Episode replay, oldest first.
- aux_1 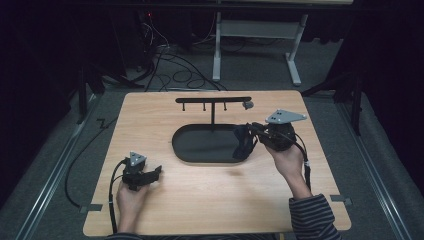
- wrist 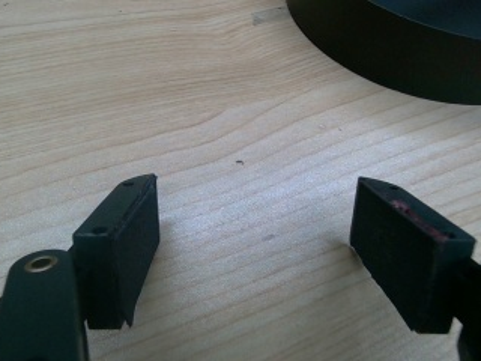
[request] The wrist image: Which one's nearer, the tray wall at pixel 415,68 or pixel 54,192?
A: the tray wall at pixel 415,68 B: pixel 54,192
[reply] B: pixel 54,192
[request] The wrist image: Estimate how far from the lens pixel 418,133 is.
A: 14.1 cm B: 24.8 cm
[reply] A: 14.1 cm
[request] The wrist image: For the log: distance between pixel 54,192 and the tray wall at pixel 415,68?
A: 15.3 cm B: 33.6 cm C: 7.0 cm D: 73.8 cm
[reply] A: 15.3 cm
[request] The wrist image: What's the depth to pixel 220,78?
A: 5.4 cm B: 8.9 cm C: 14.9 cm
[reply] C: 14.9 cm
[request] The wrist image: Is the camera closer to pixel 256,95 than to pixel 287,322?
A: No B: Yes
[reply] A: No
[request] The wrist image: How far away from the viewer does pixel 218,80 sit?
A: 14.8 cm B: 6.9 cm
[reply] A: 14.8 cm
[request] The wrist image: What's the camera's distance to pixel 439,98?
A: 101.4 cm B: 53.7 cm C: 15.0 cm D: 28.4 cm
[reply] C: 15.0 cm
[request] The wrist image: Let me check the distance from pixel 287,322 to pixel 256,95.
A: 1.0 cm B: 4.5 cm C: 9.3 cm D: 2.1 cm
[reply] C: 9.3 cm
